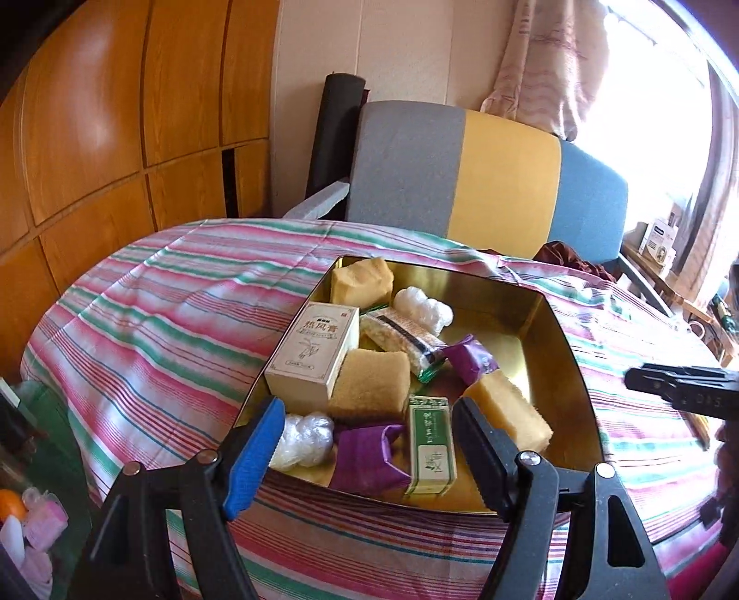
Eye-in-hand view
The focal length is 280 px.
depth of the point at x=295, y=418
About 7.7 inches
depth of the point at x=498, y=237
About 35.8 inches
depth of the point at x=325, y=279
About 12.2 inches
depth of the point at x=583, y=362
About 11.8 inches
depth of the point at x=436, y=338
About 11.4 inches
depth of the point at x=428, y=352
About 10.5 inches
